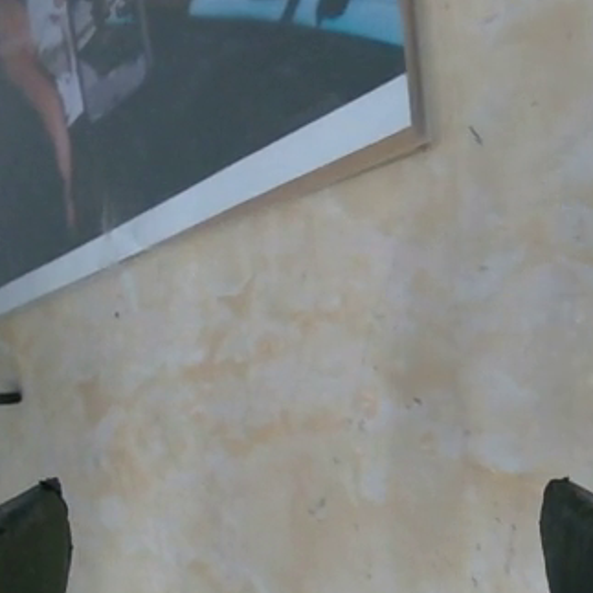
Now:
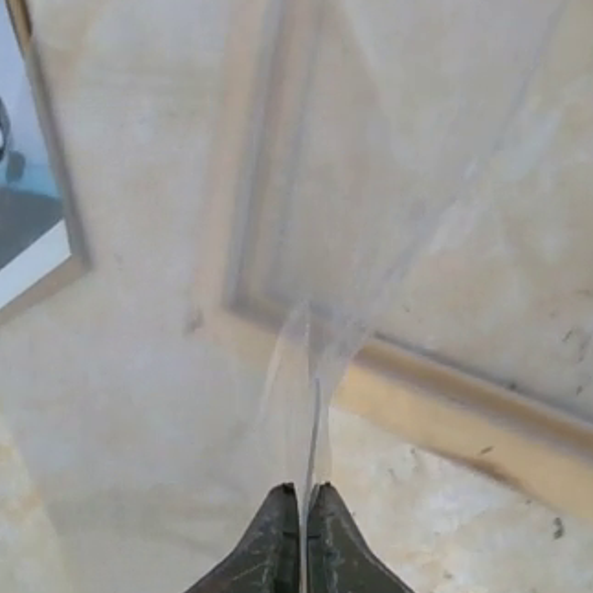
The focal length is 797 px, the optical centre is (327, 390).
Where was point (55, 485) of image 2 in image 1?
[304, 423]
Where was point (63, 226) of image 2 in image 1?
[402, 85]
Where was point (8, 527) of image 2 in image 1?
[224, 459]
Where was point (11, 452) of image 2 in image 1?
[247, 370]
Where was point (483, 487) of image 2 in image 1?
out of view
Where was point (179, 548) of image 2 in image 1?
[486, 544]
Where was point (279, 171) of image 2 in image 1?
out of view
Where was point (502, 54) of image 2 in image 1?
out of view
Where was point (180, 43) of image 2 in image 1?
out of view
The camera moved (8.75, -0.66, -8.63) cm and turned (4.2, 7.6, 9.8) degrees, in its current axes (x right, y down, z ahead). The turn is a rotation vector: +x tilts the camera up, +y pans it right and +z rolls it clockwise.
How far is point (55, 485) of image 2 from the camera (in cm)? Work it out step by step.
Match in image 1: (304, 423)
Lens distortion: small
Without the rotation = (304, 423) rotated by (-4.2, -7.6, -9.8) degrees = (208, 495)
Shift in x = 208 - 55 = 153 px
Pixels from centre = 208 - 327 = -119 px
Depth = (focal length * move right - pixels from centre * move ahead) / shift = (797 * 8.75 - (-119) * (-8.63)) / 153 = (6973.75 - 1026.97) / 153 = 5946.78 / 153 = 38.9 cm
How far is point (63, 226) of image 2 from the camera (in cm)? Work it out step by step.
Match in image 1: (402, 85)
Lens distortion: small
Without the rotation = (402, 85) rotated by (-4.2, -7.6, -9.8) degrees = (249, 151)
Shift in x = 249 - 63 = 186 px
Pixels from centre = 249 - 327 = -78 px
Depth = (focal length * move right - pixels from centre * move ahead) / shift = (797 * 8.75 - (-78) * (-8.63)) / 186 = (6973.75 - 673.14) / 186 = 6300.61 / 186 = 33.9 cm
